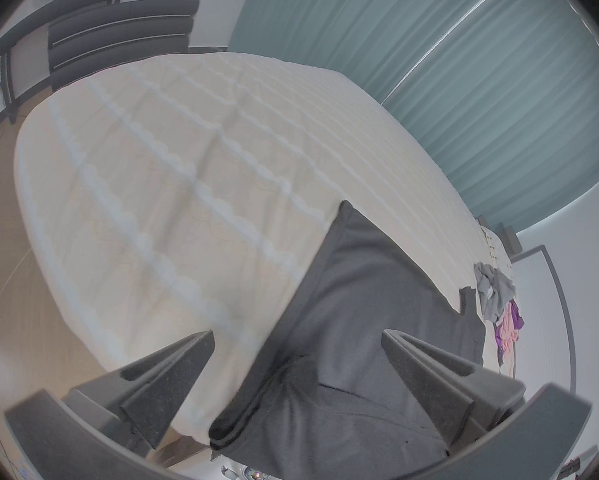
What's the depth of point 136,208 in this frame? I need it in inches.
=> 5.1 in
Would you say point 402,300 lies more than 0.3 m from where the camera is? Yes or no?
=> No
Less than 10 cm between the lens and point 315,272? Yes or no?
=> No
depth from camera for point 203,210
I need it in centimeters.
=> 16.1 cm
